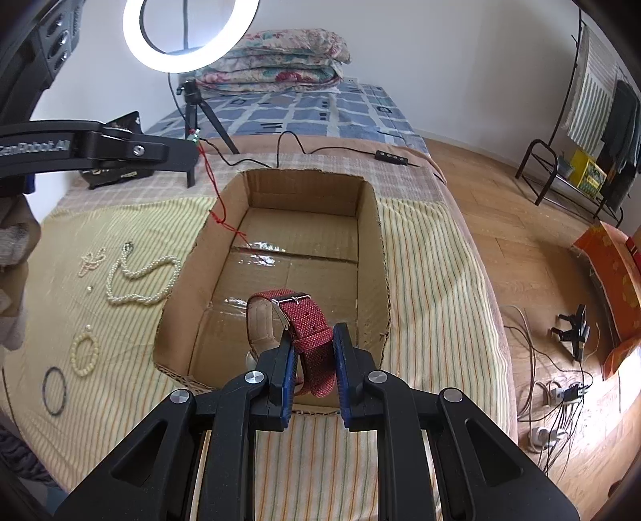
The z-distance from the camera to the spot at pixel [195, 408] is 0.063 metres.
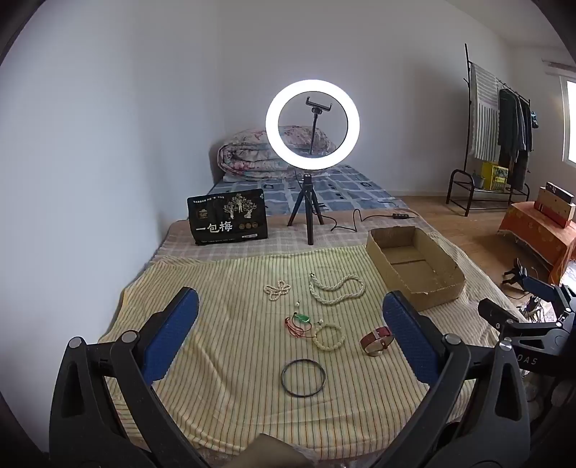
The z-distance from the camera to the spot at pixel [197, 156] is 1.041 metres.
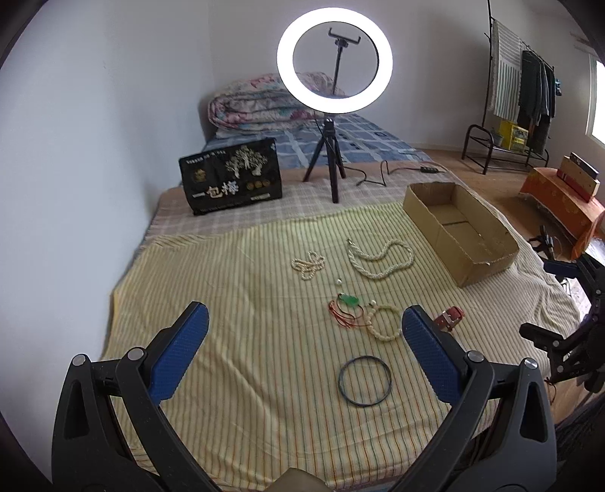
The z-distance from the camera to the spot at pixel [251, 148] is 0.499 metres.
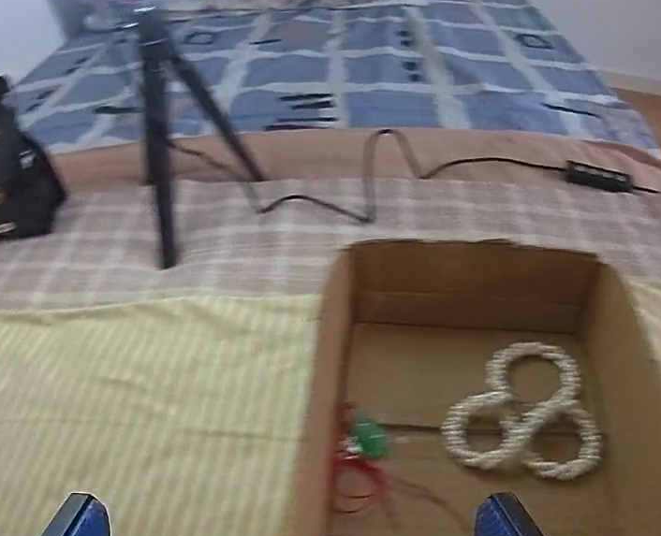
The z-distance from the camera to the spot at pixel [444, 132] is 0.581 metres.
